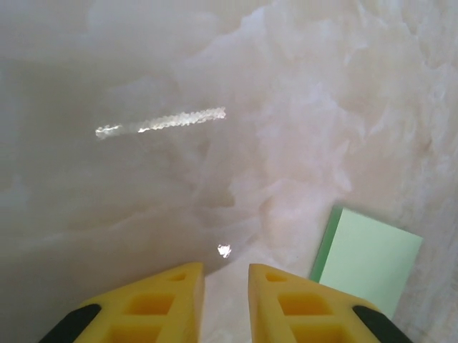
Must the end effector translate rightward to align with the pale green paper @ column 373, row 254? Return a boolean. true
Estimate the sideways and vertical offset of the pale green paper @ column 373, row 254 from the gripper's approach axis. right: 0.081 meters and down: 0.036 meters
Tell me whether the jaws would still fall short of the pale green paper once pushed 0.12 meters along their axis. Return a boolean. false
